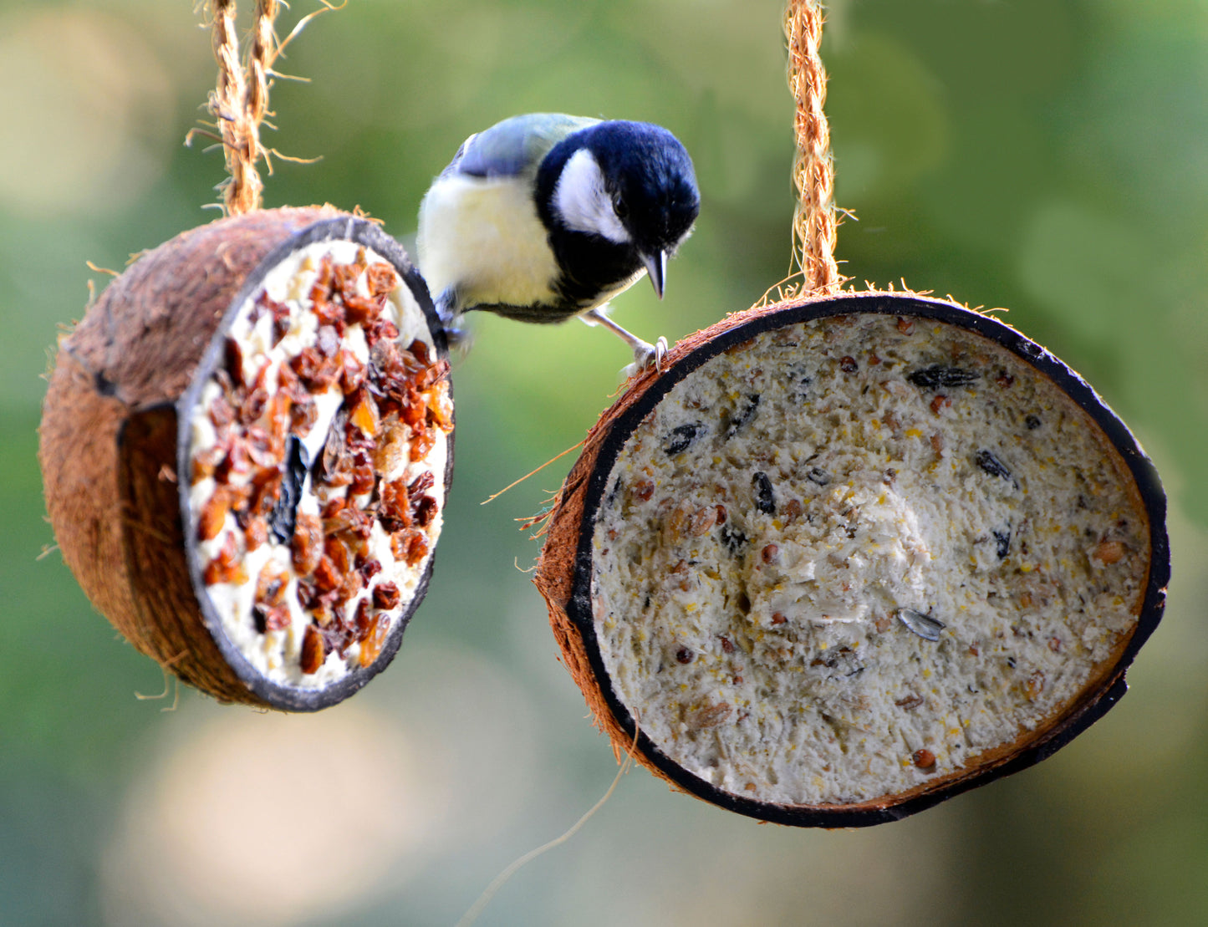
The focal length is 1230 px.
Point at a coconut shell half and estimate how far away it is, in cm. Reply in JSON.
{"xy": [854, 560], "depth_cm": 22.5}
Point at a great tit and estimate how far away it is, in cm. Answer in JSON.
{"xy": [557, 219], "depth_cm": 23.2}
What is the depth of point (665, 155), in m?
0.219
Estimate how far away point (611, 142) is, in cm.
22.2
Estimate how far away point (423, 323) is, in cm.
21.1
